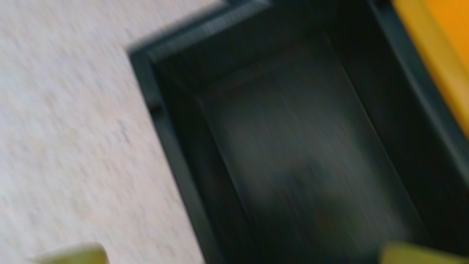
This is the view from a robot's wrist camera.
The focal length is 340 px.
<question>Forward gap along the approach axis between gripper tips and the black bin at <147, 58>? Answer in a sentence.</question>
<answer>The along-axis distance from the fingertips to the black bin at <147, 58> works out to 0.093 meters.</answer>
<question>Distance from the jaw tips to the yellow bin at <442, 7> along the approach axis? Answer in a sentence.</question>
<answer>Along the gripper's pointing direction, the yellow bin at <442, 7> lies ahead of the fingertips by 0.161 meters.</answer>
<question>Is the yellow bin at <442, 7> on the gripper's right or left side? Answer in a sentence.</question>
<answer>Relative to the end effector, the yellow bin at <442, 7> falls on the right.</answer>
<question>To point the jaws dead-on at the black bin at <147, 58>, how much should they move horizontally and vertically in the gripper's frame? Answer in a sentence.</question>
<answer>In its own frame, the gripper should go toward the black bin at <147, 58> by 0.045 meters to the left and 0.036 meters up.</answer>
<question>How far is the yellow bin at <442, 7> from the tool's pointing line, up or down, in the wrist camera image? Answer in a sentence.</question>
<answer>For the arm to point straight at the yellow bin at <442, 7>, its up/down shift in the gripper's own frame is 0.054 meters up.</answer>
